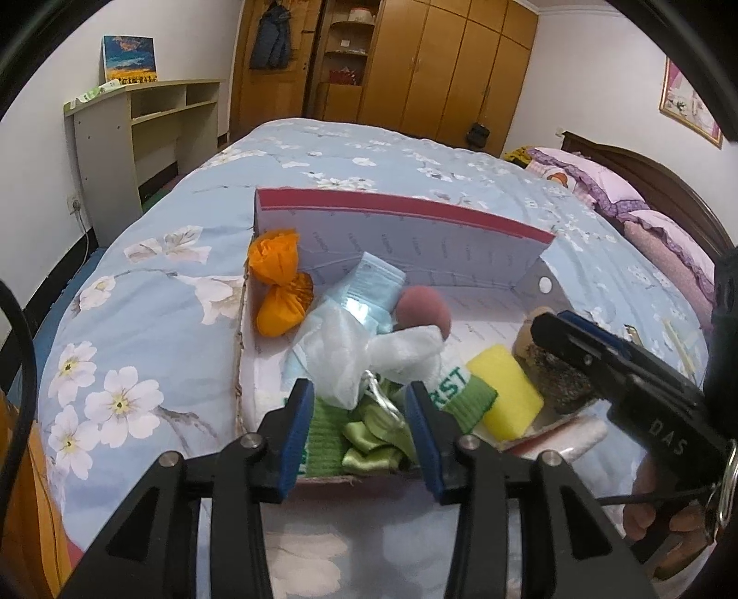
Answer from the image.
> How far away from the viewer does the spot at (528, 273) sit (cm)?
Its depth is about 26.9 cm.
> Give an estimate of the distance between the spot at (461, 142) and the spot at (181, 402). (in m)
It comes to 3.158 m.
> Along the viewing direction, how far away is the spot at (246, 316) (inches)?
6.0 in, roughly.
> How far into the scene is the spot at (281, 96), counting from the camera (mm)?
2260 mm or so.
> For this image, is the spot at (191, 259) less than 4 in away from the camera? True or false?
false
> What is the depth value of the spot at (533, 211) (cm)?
I'd estimate 61.2 cm.
